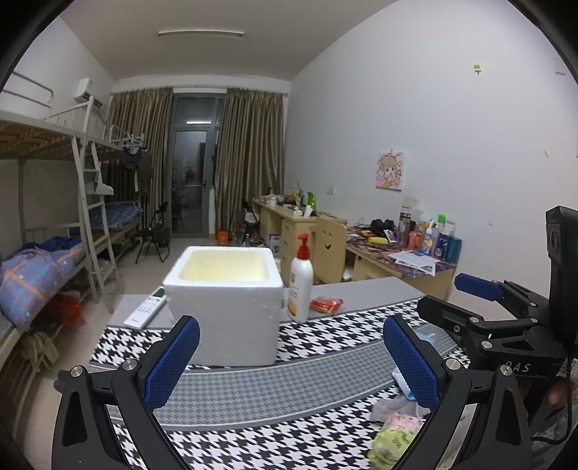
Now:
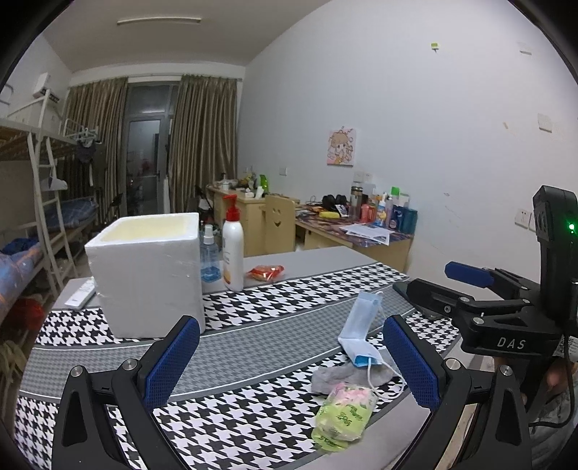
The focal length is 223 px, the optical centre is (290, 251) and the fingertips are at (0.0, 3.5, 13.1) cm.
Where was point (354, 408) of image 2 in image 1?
[404, 434]
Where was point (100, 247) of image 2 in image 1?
[182, 286]
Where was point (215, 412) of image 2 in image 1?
[289, 436]
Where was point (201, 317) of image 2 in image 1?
[274, 350]
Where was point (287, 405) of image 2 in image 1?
[349, 430]
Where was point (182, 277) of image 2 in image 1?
[265, 319]
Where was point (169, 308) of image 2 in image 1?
[246, 343]
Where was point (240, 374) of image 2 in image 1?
[309, 403]
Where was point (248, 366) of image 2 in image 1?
[316, 396]
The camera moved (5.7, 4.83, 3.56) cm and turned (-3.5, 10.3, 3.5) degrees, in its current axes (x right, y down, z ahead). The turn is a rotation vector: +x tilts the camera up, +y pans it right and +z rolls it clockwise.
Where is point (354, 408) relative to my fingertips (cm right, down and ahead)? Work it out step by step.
In image 1: (404, 434)
Lens distortion: too large to triangulate
Estimated depth ~ 19.0 cm
Right of the camera ~ 6.8 cm
Down from the camera ~ 16.9 cm
Offset = (right, down, depth) - fingertips = (6.8, 16.9, 19.0) - (0.0, 3.5, 13.1) = (6.8, 13.4, 5.9) cm
Is that point where the fingertips would close? no
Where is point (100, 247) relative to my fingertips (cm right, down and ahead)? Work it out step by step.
In image 1: (182, 286)
Lens distortion: too large to triangulate
Estimated depth ~ 21.1 cm
Right of the camera ~ -24.8 cm
Down from the camera ~ -0.6 cm
Offset = (right, down, depth) - fingertips = (-24.8, -0.6, 21.1) - (0.0, 3.5, 13.1) = (-24.8, -4.1, 8.0) cm
Is that point where the fingertips would close? no
